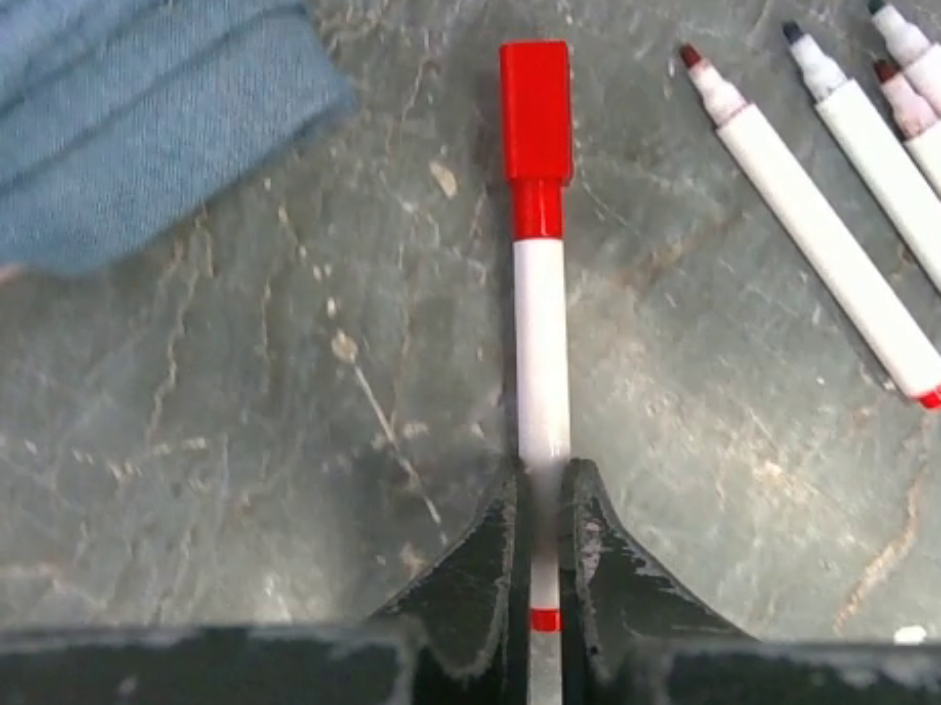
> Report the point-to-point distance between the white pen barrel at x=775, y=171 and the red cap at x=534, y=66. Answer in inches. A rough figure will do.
2
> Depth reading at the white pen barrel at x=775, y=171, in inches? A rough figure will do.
6
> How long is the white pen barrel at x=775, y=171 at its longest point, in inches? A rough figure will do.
3
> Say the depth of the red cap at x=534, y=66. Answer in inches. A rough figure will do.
5
